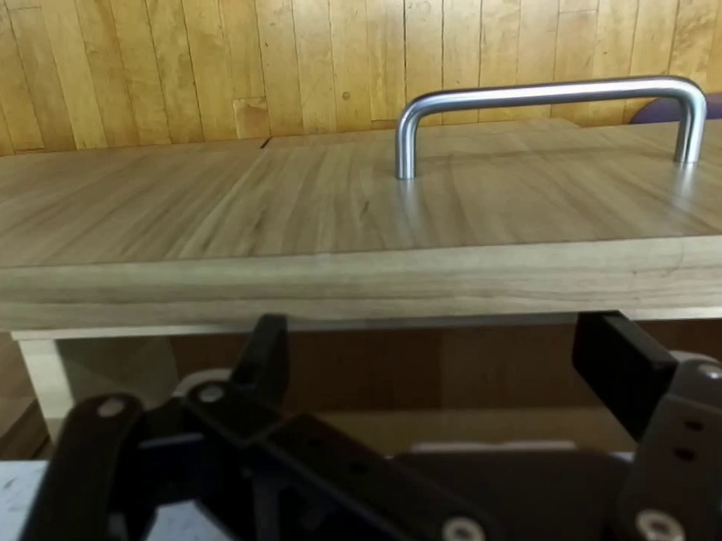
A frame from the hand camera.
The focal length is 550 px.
depth from camera for the metal drawer handle seen at column 551, row 95
(A) 4 in (B) 8 in
(B) 8 in
I want to know how far the spot at pixel column 113, row 207 is from the camera.
(A) 14 in (B) 8 in
(B) 8 in
Is the distance from the camera to the spot at pixel column 214, row 185 smaller than the distance from the camera to the spot at pixel column 164, row 49?
(A) No (B) Yes
(B) Yes
Please determine how far apart the spot at pixel column 113, row 207 and the spot at pixel column 273, row 160 are.
(A) 7 in (B) 3 in (C) 5 in
(B) 3 in
From the camera, how far is the spot at pixel column 273, row 160?
(A) 26 in (B) 10 in (C) 6 in (D) 16 in
(B) 10 in
From the camera, how far is the spot at pixel column 138, row 317?
(A) 10 in (B) 18 in (C) 3 in (D) 6 in
(D) 6 in
